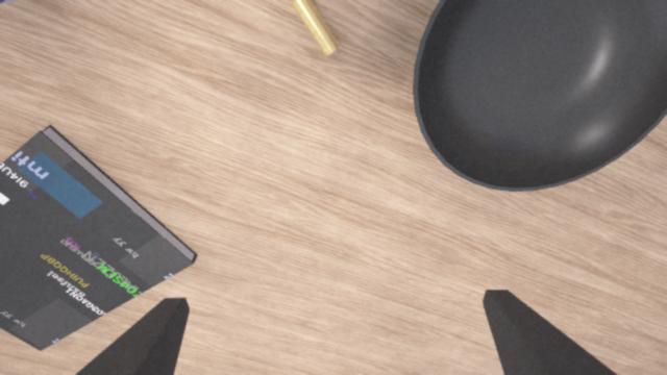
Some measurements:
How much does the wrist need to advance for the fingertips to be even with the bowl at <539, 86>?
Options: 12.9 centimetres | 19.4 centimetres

19.4 centimetres

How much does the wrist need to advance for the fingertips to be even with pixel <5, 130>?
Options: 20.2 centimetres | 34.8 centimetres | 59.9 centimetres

20.2 centimetres

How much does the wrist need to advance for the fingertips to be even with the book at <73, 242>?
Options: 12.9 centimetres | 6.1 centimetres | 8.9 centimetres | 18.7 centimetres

18.7 centimetres

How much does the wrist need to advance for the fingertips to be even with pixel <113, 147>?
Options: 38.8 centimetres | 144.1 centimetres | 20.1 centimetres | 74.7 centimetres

20.1 centimetres

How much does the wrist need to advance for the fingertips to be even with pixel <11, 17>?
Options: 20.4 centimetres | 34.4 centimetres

20.4 centimetres

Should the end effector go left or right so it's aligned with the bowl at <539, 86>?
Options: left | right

right

